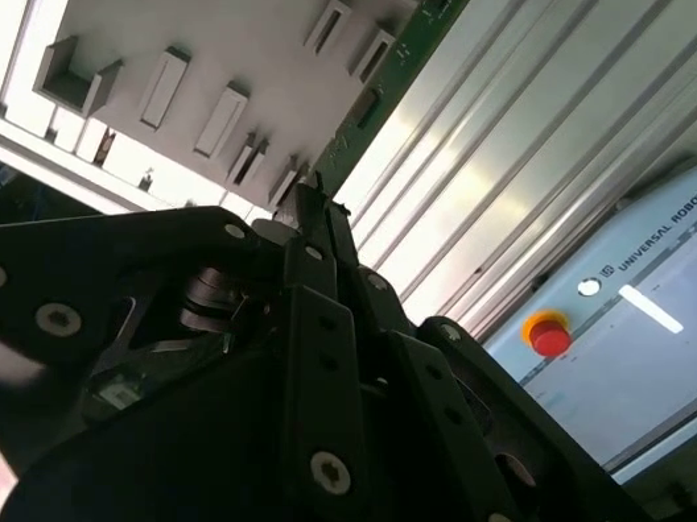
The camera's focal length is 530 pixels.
Can you estimate how wide the red button actually is? Answer in a sentence.
The physical width of the red button comes out to 0.028 meters.
